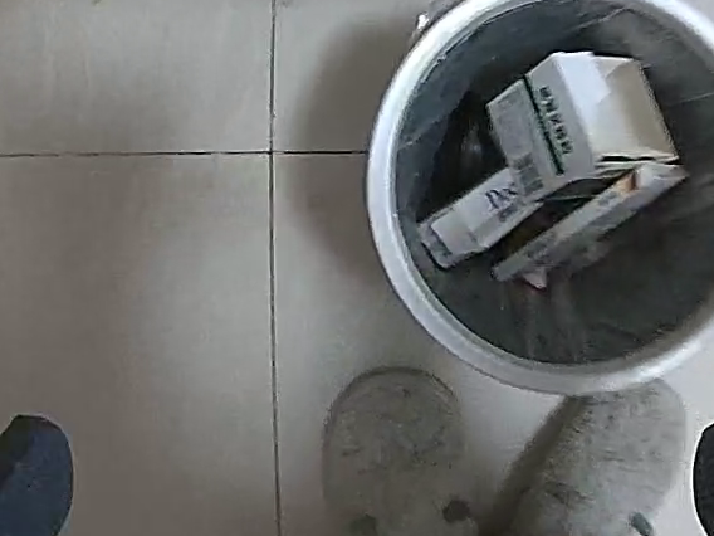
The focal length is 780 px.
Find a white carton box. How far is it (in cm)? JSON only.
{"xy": [577, 113], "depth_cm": 42.9}
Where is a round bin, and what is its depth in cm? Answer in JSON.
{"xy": [612, 323], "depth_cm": 46.4}
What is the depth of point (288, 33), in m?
0.649
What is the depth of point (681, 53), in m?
0.421
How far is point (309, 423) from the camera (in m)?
0.662
